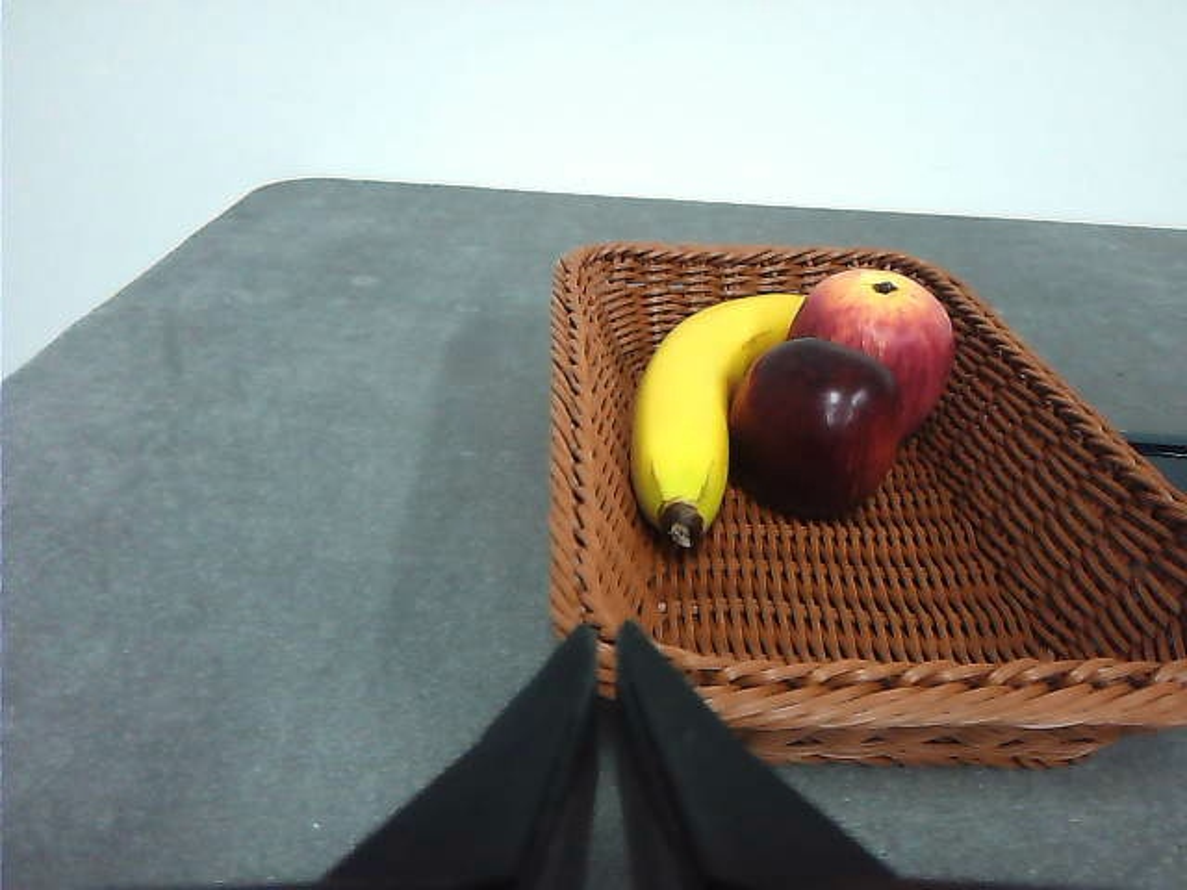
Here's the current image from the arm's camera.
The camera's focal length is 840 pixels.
<question>Jaw opening for the red-orange apple-like fruit @ (813, 408)?
A. 3cm
B. 6cm
C. 4cm
D. 9cm</question>
<answer>B</answer>
<question>Which is farther out, the banana or the wicker basket?
A. the wicker basket
B. the banana</question>
<answer>B</answer>
<question>What's the z-distance of the red-orange apple-like fruit @ (813, 408) from the camera?
A. 30cm
B. 15cm</question>
<answer>A</answer>
